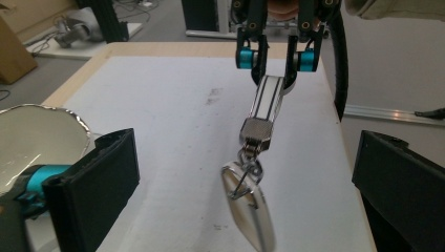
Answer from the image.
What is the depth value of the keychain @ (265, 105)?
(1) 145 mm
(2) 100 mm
(1) 145 mm
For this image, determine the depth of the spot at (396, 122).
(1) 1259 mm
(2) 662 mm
(1) 1259 mm
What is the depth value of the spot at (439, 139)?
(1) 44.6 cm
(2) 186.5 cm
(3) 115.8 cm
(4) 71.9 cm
(3) 115.8 cm
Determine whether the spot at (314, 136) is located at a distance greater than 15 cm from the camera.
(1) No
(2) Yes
(2) Yes
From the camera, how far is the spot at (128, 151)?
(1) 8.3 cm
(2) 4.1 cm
(1) 8.3 cm
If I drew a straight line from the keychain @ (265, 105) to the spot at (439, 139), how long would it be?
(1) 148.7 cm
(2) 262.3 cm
(1) 148.7 cm
